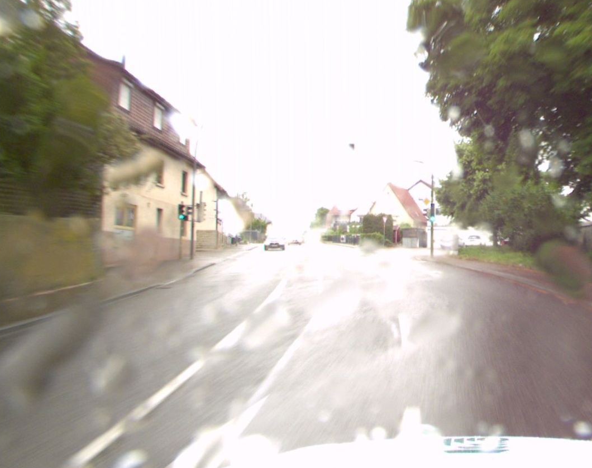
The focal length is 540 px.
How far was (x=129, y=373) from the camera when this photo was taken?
6.90 m

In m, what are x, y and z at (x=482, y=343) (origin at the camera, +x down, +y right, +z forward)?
(1.48, 2.53, 6.99)

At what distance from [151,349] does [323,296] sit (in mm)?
5737

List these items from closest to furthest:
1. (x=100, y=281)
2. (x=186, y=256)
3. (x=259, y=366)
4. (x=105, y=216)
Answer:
(x=259, y=366) → (x=100, y=281) → (x=105, y=216) → (x=186, y=256)

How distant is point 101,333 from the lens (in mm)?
10176

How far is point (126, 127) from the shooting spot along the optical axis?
21.2 meters

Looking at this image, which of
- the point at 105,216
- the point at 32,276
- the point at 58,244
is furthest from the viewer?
the point at 105,216

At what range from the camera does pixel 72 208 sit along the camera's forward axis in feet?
62.4

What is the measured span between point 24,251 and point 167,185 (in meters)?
16.6

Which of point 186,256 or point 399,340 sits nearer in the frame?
point 399,340

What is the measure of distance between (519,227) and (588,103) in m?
12.9

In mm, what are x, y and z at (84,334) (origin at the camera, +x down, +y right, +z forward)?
(1579, -3106, 10040)

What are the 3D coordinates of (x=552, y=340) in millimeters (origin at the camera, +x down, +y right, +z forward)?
(1468, 3512, 6820)

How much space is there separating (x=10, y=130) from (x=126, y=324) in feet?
19.6

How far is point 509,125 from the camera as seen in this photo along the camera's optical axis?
19119mm

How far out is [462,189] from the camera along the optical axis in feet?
112

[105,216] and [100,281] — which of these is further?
[105,216]

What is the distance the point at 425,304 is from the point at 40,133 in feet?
37.4

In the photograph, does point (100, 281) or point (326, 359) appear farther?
point (100, 281)

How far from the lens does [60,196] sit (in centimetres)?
1808

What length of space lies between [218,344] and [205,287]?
28.5 feet

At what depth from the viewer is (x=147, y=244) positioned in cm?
2980

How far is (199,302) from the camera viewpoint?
13092 mm
